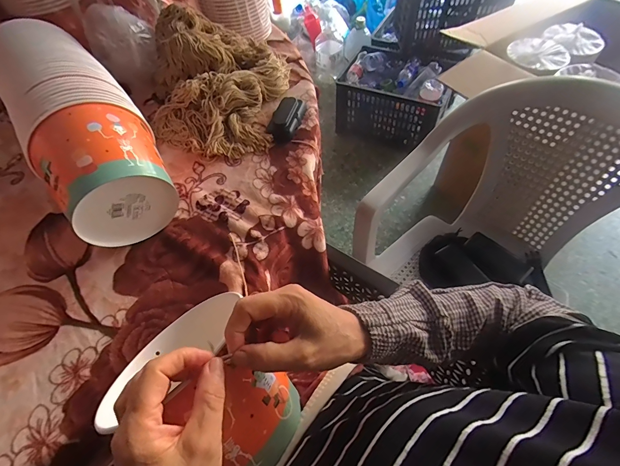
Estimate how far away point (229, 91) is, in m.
0.548
